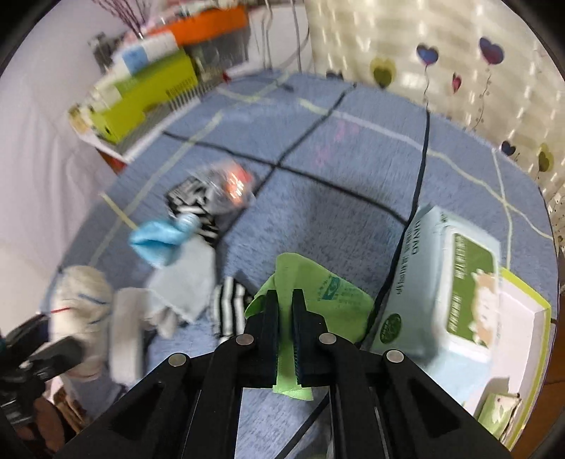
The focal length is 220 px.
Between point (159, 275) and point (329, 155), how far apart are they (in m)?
0.231

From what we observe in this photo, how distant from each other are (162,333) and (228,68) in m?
0.677

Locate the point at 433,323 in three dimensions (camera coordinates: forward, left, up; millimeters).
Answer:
(97, -88, -49)

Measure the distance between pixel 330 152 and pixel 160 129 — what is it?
0.338 m

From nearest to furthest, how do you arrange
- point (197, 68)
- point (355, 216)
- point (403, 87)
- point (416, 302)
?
point (416, 302) < point (355, 216) < point (403, 87) < point (197, 68)

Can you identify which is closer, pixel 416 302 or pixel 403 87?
pixel 416 302

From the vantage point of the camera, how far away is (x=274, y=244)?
0.679 ft

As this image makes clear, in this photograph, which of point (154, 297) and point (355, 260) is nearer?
point (154, 297)

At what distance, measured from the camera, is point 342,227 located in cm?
20.6

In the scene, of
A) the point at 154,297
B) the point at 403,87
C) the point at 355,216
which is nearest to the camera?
the point at 154,297

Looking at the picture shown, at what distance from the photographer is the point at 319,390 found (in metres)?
0.143

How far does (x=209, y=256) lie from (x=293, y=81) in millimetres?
416

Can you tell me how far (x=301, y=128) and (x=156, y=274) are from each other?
0.265 m

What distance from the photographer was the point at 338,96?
1.077 ft

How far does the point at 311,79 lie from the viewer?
375 mm

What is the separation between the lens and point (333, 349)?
0.235 ft

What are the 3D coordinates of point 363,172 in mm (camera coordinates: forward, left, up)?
(236, -97, 80)

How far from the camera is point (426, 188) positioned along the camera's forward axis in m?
0.220

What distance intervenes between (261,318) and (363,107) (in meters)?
0.371

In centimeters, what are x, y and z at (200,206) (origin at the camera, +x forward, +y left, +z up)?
(20.7, 8.2, 3.4)

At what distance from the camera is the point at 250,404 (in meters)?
0.142

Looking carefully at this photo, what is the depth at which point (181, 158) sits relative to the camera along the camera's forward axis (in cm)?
28.5

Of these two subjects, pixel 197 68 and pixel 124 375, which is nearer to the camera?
pixel 124 375
